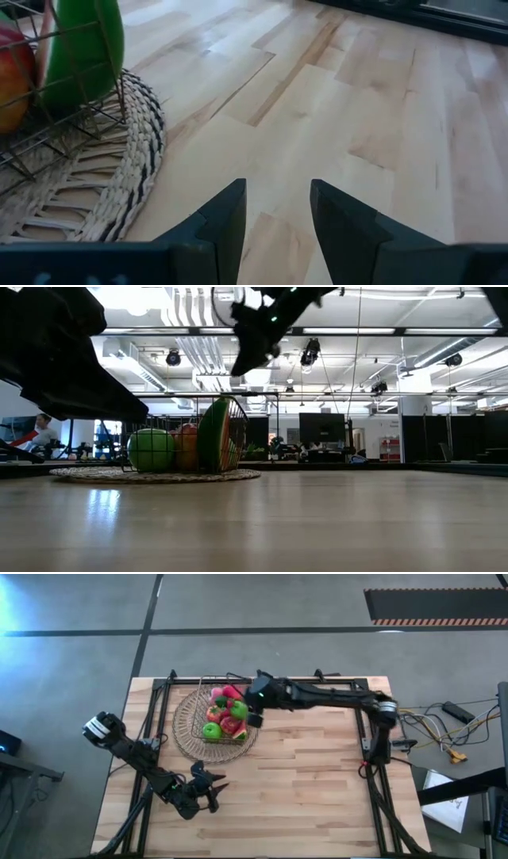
**Question:** With respect to the gripper, is the watermelon slice @ <80, 48> located on the left or on the right?
**Answer:** Left

**Question:** How much further along its pointing direction must the tool tip go to reach the level of the watermelon slice @ <80, 48>?
**Answer:** 83mm

**Question:** In the gripper frame, where vertically is the watermelon slice @ <80, 48> compared with the gripper's line of pointing?
**Answer:** 58mm up

